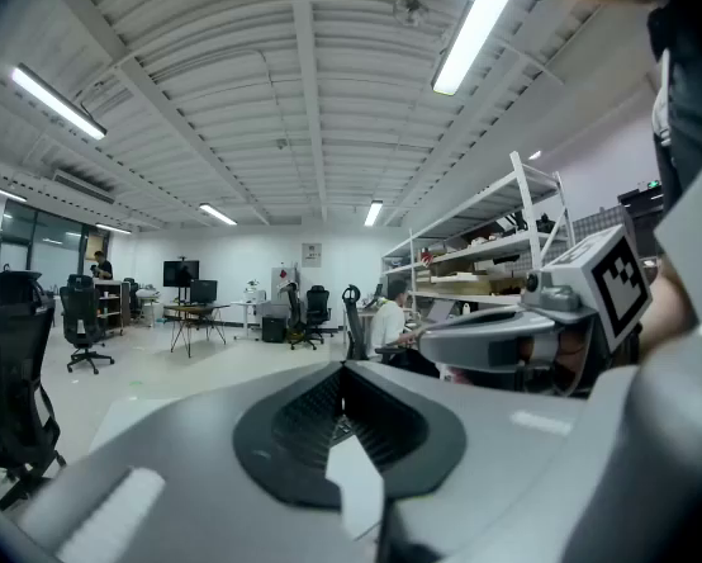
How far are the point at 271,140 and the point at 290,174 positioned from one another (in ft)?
2.680

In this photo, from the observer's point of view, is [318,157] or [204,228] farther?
[204,228]

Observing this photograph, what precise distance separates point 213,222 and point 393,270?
4.530m

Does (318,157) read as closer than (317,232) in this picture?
Yes

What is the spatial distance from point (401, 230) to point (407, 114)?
3.325 m

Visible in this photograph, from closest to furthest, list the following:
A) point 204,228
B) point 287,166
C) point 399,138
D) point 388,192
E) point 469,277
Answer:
point 469,277
point 399,138
point 287,166
point 388,192
point 204,228

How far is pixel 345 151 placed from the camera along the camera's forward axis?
7.359ft

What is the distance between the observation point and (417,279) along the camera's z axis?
2654 millimetres

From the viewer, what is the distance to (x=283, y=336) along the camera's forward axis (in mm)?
3373

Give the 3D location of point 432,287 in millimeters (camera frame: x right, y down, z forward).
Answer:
(994, 76, 2265)

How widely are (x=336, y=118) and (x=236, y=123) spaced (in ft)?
3.688

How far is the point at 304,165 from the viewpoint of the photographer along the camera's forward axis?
2481mm

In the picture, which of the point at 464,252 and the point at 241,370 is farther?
the point at 241,370

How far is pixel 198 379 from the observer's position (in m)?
1.671

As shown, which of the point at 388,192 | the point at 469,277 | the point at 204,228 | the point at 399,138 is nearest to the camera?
the point at 469,277

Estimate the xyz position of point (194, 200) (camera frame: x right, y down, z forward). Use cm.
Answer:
(-329.0, -167.7, 309.7)

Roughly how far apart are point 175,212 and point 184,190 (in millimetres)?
1264

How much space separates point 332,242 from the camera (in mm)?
4462

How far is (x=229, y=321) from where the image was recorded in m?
4.092

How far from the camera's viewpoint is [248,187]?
2.936 m

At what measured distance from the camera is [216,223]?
4137mm

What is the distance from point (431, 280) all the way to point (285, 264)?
3.259 meters

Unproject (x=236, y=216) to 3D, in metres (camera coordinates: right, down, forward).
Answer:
(-2.784, -1.579, 4.038)
